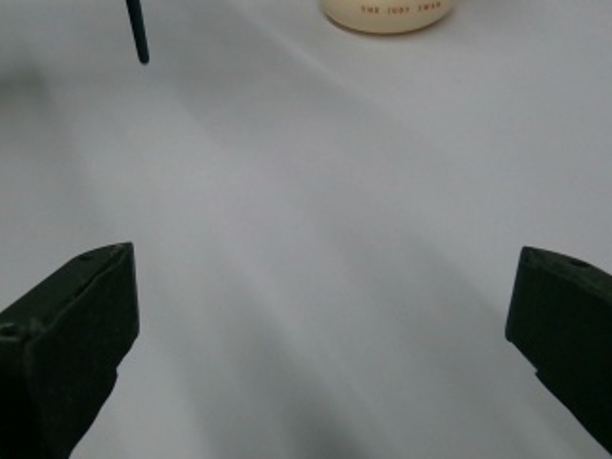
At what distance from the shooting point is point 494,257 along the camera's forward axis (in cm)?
18.4

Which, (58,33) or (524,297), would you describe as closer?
(524,297)

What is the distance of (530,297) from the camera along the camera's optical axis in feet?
0.275

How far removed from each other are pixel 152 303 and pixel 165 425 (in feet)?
0.171

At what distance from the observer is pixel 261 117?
9.79 inches

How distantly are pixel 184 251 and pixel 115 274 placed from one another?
116 mm

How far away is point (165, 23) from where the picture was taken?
0.324m

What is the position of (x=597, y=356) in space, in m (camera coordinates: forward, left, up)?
(0.067, -0.045, -0.020)

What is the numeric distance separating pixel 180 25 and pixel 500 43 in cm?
23.4

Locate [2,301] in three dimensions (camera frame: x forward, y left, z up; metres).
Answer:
(0.182, 0.139, -0.033)

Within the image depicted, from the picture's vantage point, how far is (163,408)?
152mm

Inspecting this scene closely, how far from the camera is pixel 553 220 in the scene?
0.638 ft

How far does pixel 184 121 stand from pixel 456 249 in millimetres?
172

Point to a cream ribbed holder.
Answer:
(389, 16)

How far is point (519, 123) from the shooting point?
0.771 ft

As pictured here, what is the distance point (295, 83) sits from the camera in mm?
268

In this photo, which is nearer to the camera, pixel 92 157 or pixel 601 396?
pixel 601 396

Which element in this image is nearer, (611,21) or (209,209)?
(209,209)
